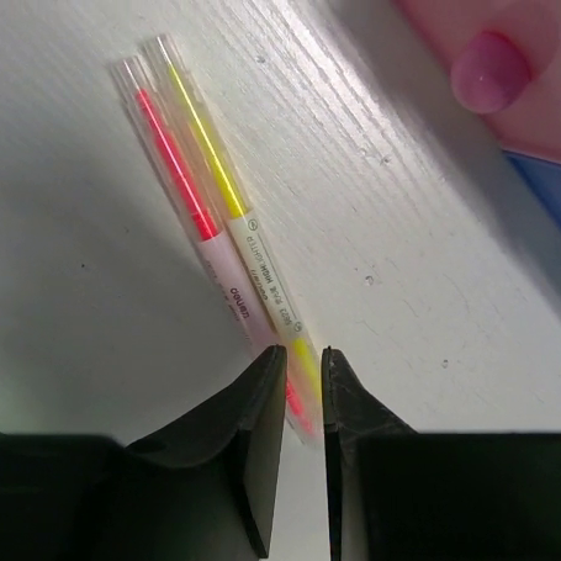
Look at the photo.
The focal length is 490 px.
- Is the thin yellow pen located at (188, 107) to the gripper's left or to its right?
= left
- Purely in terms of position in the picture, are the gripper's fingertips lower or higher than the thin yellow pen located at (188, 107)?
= lower
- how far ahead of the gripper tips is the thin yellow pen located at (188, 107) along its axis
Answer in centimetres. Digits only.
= 5.0
